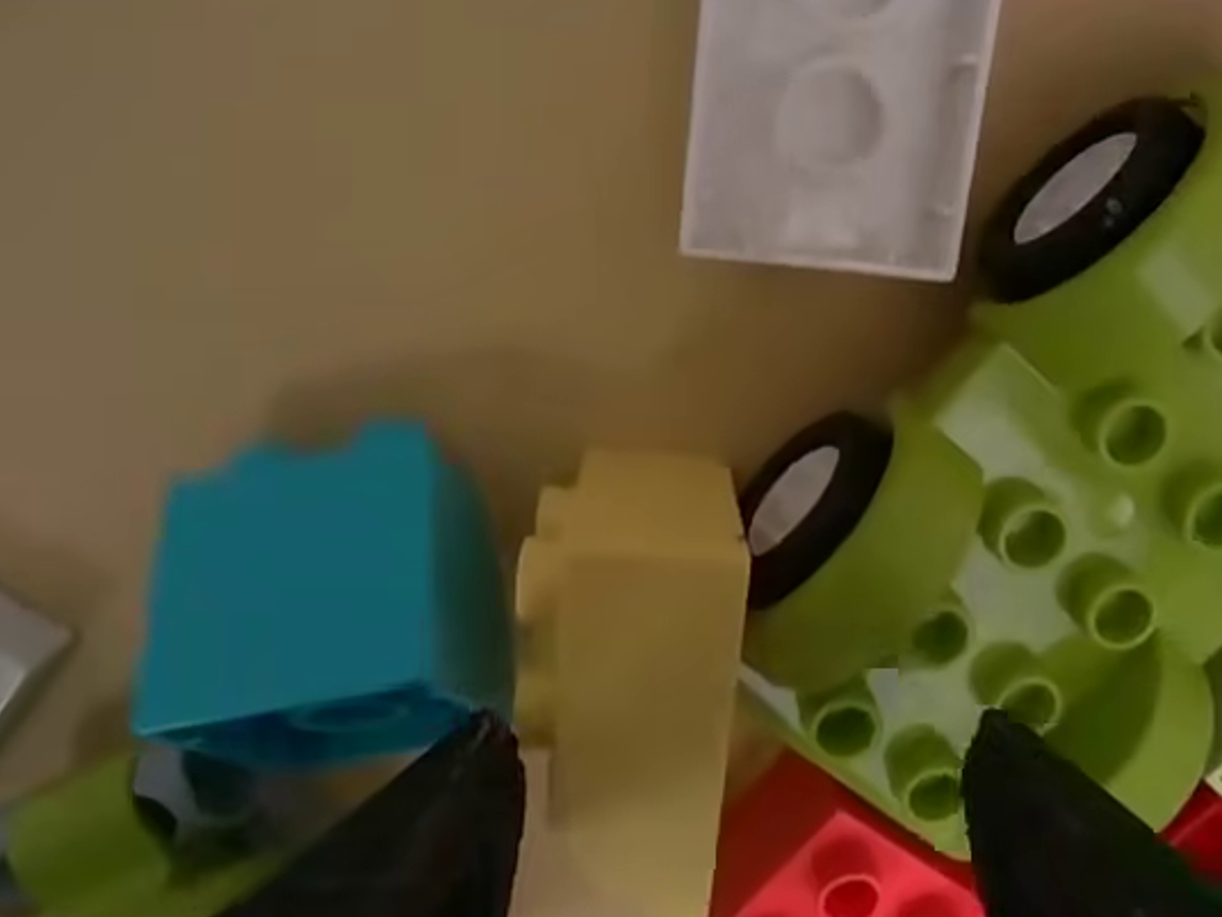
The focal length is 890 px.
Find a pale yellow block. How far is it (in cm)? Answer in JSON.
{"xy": [637, 671], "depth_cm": 9.4}
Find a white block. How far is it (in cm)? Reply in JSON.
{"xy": [842, 90], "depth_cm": 10.1}
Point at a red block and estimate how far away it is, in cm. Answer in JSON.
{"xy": [842, 877], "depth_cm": 12.0}
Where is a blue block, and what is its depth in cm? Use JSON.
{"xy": [318, 594], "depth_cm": 9.5}
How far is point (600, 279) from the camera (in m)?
0.115
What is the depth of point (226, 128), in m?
0.106
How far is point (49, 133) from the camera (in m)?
0.105
